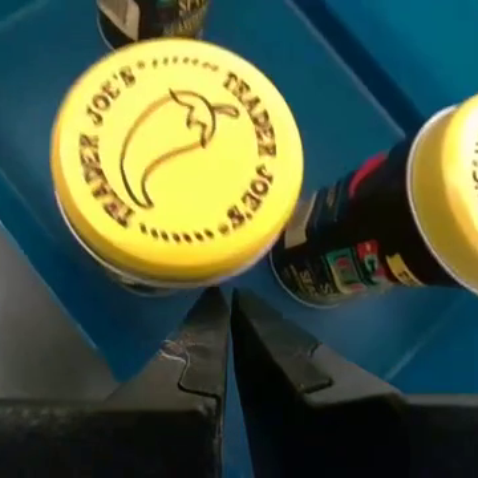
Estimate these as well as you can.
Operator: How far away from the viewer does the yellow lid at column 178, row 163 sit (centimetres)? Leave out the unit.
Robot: 8.1
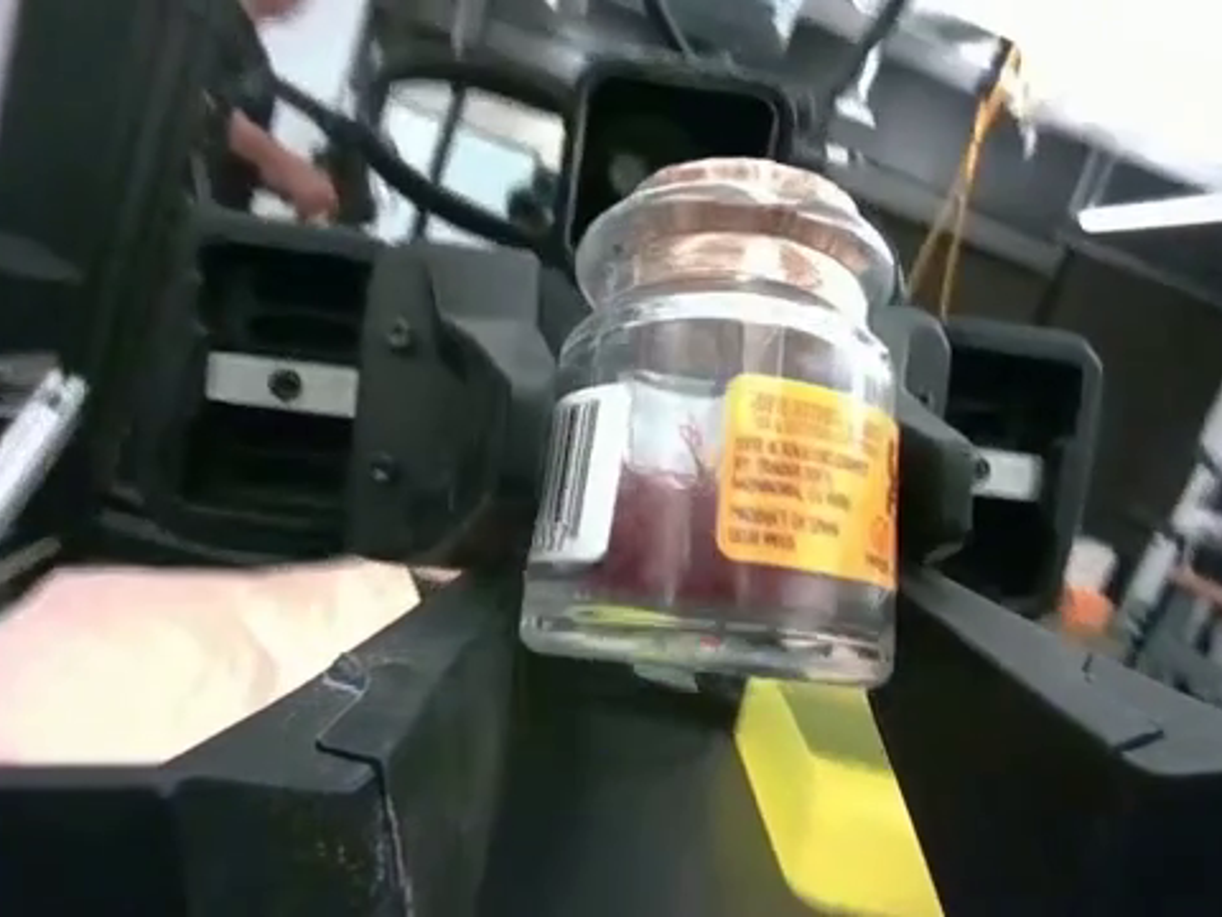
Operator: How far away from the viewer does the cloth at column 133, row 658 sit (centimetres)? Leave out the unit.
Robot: 41.4
